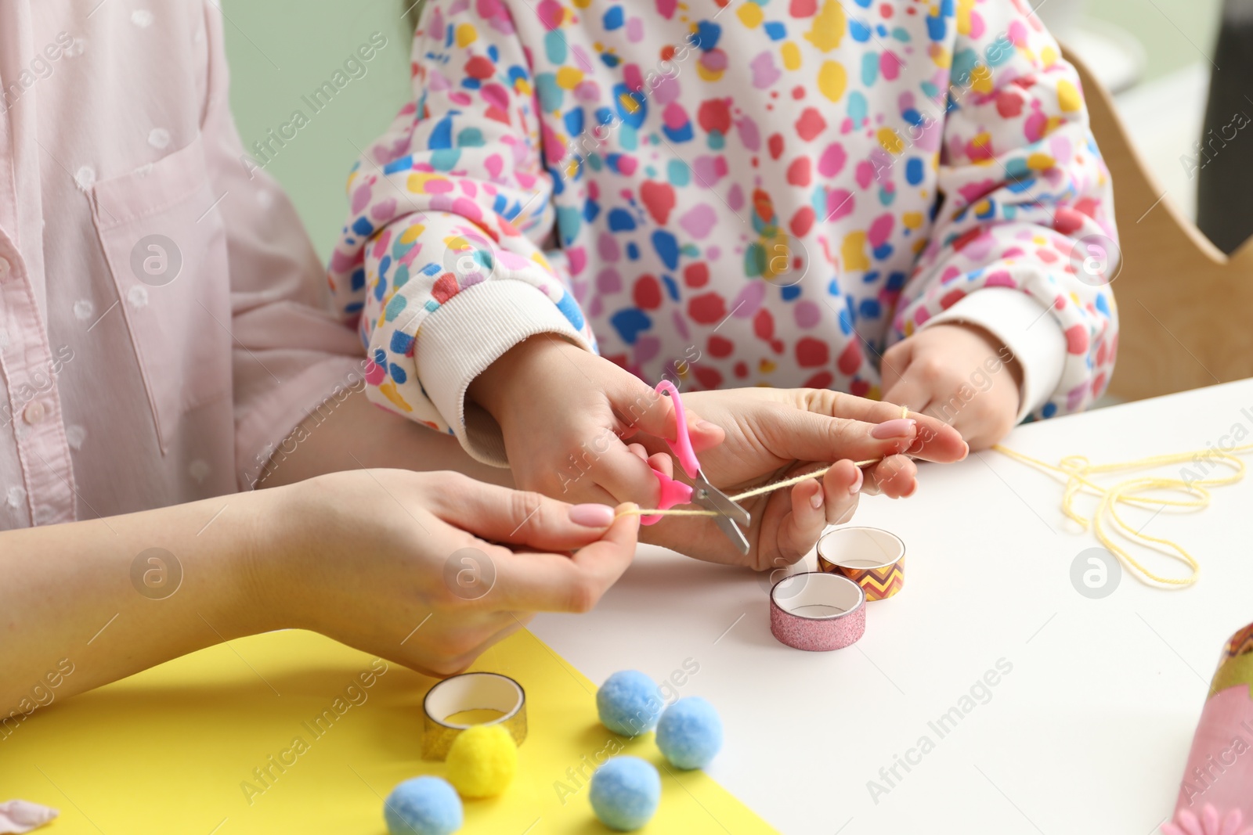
Report the depth value at the pink scissors. Use inches. Round it. Return JSON.
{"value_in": 24}
Need the farther of pixel <395, 552> and the white knit cuff at <476, 350> from the camera. Return JSON.
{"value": "white knit cuff at <476, 350>"}
Give the 3D distance separating the pink scissors at <698, 480> and pixel <1012, 639>. Use inches. Round it. Return JSON.
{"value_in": 6}
How far is the white knit cuff at <476, 350> to the pink glitter tape roll at <817, 611> in inches? Round it. Return JSON.
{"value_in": 8}
In this picture, how far from the camera is the roll of washi tape at <470, 700> in inches? Round it. Return JSON.
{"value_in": 22}
Of the two, pixel <1012, 639> and pixel <494, 192>, which is closest to the camera? Return JSON.
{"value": "pixel <1012, 639>"}
Distance, the roll of washi tape at <470, 700> to pixel <78, 545> in inches? Round it. Return JSON.
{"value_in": 7}
What's the depth of the pink glitter tape roll at <817, 611> in this frame in inches? Round it. Return JSON.
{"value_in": 24}
